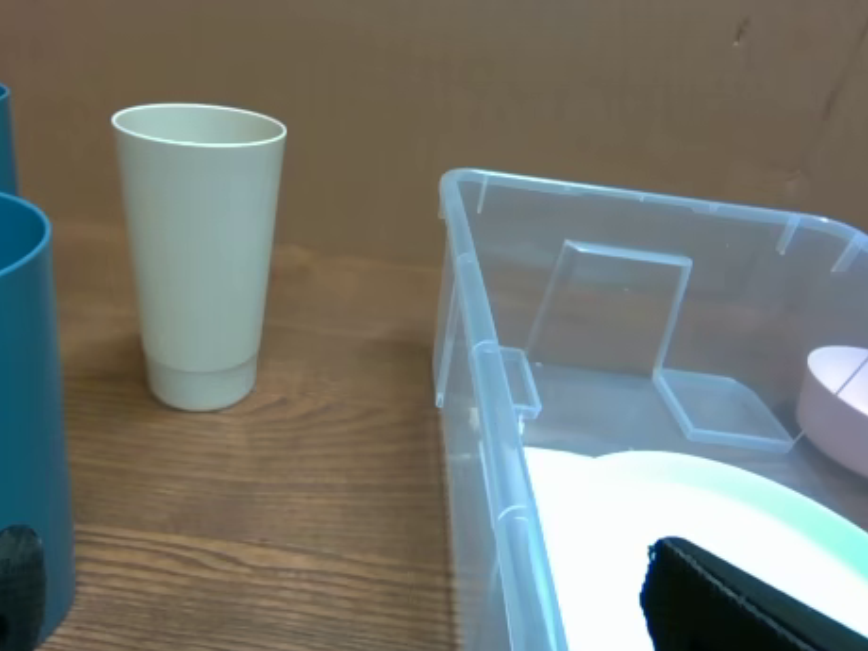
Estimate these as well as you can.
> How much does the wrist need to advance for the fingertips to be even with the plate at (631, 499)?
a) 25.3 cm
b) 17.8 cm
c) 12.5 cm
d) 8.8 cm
b)
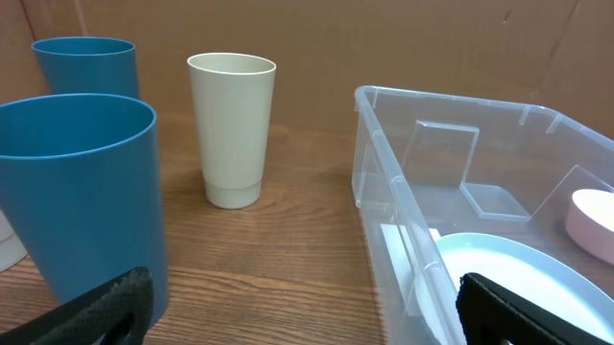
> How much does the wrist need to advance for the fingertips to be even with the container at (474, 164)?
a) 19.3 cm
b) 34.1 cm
b)
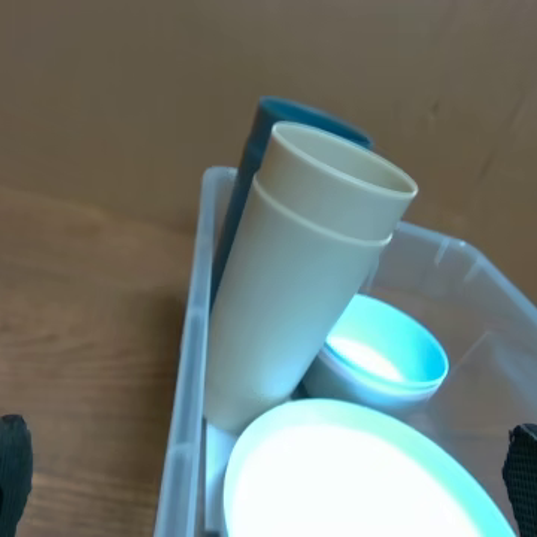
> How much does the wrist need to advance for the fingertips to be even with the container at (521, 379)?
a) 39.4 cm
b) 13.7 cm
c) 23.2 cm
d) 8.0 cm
c)
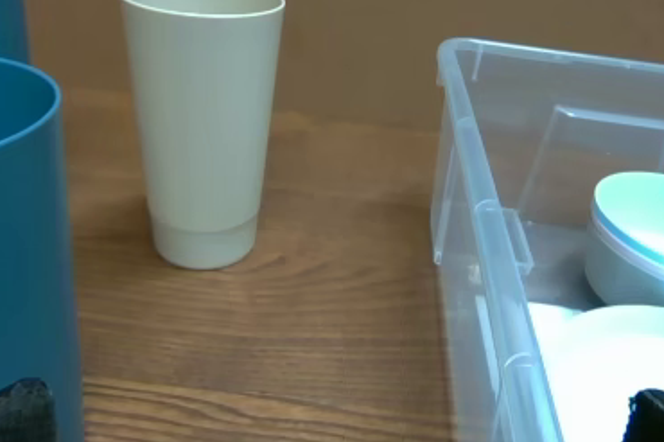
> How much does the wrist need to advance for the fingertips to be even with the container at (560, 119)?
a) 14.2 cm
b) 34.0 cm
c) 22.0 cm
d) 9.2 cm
b)
